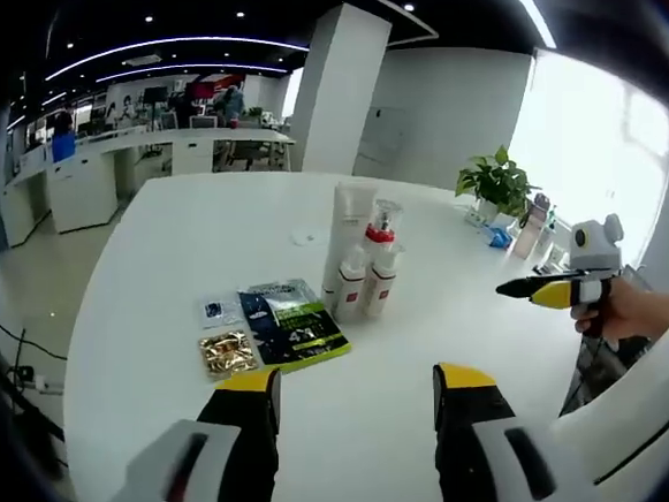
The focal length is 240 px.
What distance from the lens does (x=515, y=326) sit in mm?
390

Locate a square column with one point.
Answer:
(333, 92)

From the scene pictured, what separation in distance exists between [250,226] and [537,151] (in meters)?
2.486

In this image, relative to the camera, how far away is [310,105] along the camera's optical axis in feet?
7.660

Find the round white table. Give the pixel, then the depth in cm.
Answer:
(169, 242), 42.2 cm

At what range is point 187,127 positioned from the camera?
109.38 inches

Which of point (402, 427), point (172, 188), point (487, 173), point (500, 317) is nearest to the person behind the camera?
point (402, 427)

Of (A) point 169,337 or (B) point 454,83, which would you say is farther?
(B) point 454,83

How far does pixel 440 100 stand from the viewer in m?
2.300

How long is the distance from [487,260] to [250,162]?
306.9cm

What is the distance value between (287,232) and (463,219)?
0.804 meters

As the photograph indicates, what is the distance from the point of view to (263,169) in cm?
310.2

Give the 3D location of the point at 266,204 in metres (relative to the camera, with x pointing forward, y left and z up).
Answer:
(0.663, 0.193, 0.132)

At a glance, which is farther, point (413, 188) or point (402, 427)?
point (413, 188)

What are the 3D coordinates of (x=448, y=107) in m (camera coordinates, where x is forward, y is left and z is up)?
(2.239, -1.282, 1.681)

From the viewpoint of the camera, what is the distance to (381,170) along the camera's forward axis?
3.257 m

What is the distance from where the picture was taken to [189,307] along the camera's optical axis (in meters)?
0.303

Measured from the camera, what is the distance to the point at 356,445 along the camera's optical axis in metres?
0.190

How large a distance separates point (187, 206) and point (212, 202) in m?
0.078
